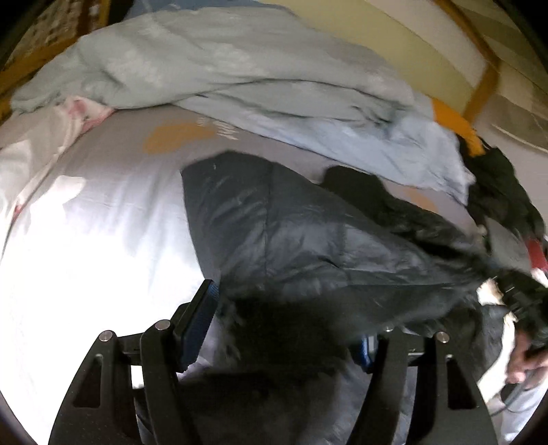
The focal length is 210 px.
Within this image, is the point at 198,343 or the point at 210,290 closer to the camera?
the point at 198,343

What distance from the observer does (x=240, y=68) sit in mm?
355

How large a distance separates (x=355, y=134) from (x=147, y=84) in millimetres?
492

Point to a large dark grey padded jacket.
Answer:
(291, 240)

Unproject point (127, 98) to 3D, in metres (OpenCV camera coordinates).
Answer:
(-0.339, -0.305, 0.332)

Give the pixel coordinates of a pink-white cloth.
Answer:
(34, 137)

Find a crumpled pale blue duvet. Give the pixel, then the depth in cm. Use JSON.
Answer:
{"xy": [240, 79], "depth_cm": 37.5}

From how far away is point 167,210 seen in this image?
23.7 cm

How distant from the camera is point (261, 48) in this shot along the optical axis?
351 millimetres

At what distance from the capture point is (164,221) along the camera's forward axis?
226 mm

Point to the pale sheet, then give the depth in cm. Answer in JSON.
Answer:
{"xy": [103, 205], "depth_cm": 20.8}

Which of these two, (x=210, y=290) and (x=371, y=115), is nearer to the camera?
(x=210, y=290)

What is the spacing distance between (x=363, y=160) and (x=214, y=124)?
342 millimetres

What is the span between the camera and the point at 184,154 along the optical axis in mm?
310

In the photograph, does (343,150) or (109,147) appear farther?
(343,150)

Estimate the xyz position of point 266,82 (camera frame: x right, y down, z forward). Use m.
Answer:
(-0.014, -0.340, 0.403)

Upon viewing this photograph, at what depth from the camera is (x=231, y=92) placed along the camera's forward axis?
0.40m

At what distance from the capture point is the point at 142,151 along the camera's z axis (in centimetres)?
29.1

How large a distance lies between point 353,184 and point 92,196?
39.9 centimetres

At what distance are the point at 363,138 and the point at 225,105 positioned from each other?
322mm

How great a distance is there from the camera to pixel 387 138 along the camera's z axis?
475mm
